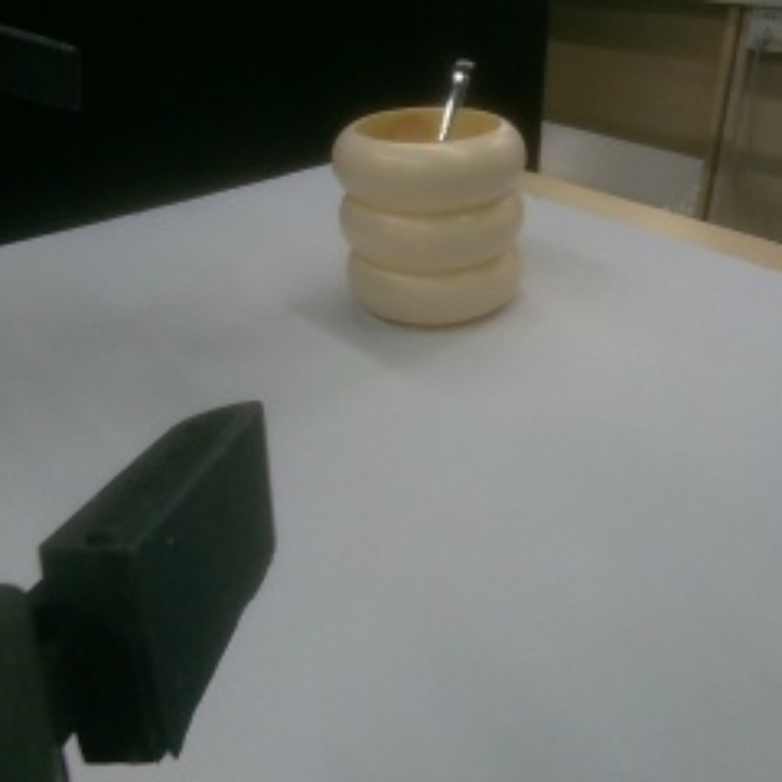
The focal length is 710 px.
Operator: Before the grasp: does the cup fit within a 5 cm grip aperture?
Robot: No.
Operator: The cup is how far from the camera? Reply in plain English.
Robot: Around 35.8 cm.
